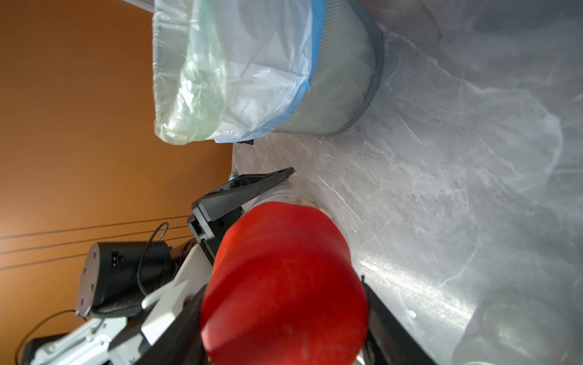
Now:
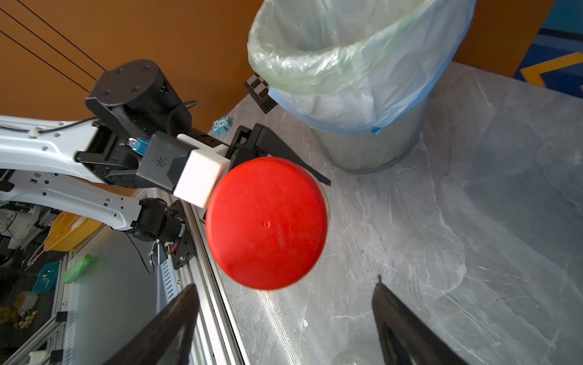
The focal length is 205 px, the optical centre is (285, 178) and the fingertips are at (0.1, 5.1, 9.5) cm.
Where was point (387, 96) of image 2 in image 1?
[280, 49]
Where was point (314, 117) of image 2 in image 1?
[254, 128]
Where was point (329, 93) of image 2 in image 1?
[226, 107]
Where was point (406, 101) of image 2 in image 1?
[308, 29]
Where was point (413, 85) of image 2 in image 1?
[298, 8]
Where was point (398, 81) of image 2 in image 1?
[271, 27]
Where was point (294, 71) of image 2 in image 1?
[181, 123]
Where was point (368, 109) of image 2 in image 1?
[278, 78]
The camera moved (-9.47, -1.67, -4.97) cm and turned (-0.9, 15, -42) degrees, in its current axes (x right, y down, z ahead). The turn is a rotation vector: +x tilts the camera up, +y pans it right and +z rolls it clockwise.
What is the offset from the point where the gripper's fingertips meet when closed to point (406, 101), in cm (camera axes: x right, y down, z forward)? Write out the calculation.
Match in image 1: (308, 29)
Lens distortion: small, but non-square pixels can throw off triangulation
Depth by eye: about 26.1 cm
Right of the camera: about 15.5 cm
Down from the camera: about -9.1 cm
Offset = (right, down, depth) - fingertips = (15.5, -9.1, 26.1) - (0.1, 5.1, 9.5) = (15.4, -14.2, 16.6) cm
Between the fingers? no
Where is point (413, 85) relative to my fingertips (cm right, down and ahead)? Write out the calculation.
Match in image 1: (298, 8)
Lens distortion: small, but non-square pixels can throw off triangulation
Depth by eye: about 24.9 cm
Right of the camera: about 15.6 cm
Down from the camera: about -10.5 cm
Offset = (right, down, depth) - fingertips = (15.6, -10.5, 24.9) - (0.1, 5.1, 9.5) = (15.5, -15.6, 15.4) cm
Between the fingers? no
